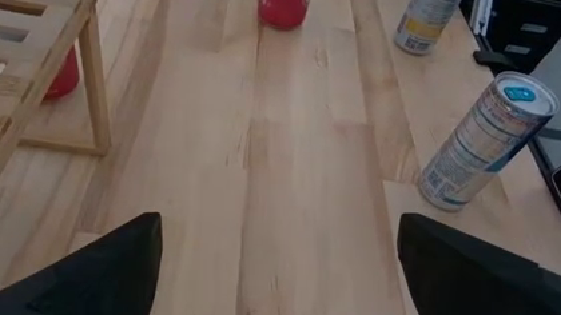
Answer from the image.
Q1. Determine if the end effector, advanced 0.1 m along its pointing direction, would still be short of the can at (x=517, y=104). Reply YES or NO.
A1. YES

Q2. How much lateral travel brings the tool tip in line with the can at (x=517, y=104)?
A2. Roughly 19.8 cm right for the can at (x=517, y=104).

